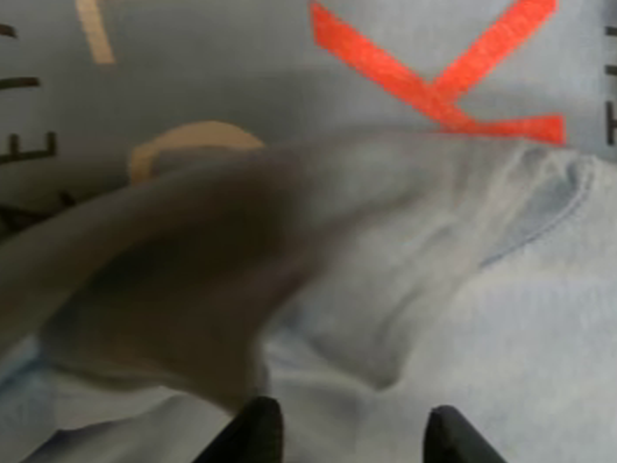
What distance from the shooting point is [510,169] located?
4.99 inches

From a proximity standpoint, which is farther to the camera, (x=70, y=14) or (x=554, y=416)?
(x=554, y=416)

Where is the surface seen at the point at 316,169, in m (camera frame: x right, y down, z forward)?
(0.002, -0.013, 0.124)

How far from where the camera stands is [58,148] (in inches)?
4.79

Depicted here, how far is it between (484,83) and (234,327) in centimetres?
7.8

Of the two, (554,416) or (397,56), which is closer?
(397,56)

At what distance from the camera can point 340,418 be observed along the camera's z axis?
14.3 centimetres

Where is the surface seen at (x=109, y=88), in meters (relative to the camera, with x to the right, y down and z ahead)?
(-0.040, -0.029, 0.120)

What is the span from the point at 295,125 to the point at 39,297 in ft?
0.204

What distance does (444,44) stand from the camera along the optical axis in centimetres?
12.4

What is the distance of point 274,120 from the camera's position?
0.409 ft

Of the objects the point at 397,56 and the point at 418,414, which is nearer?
the point at 397,56

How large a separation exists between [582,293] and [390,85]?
72 mm

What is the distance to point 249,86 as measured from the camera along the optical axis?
12.2cm

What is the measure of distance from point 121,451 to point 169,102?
8.0 centimetres

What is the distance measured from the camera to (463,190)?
0.416 ft

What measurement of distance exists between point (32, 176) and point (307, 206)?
57 millimetres

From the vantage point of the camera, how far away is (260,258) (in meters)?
0.122

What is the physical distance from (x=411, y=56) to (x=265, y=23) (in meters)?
0.032

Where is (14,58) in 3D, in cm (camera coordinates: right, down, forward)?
(-5.8, -3.4, 11.7)

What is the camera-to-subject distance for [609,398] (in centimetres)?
14.6
